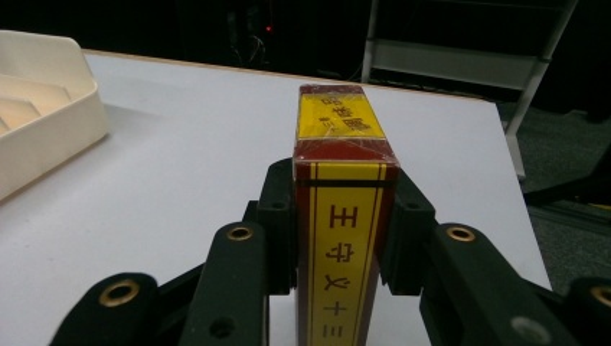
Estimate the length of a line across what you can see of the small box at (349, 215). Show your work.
True size ≈ 2.4 cm
Opposite edges: (299, 215), (389, 215)
Size in the image = 389 - 299 = 90 px
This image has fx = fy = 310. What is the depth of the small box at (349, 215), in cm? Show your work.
Depth = focal length · true size / size in the image = 310 · 2.4 / 90 = 8.3 cm
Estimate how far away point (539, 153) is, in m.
1.43
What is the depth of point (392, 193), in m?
0.08
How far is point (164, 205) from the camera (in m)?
0.24
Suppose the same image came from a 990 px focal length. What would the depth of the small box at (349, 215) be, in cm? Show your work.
Depth = focal length · true size / size in the image = 990 · 2.4 / 90 = 26.4 cm
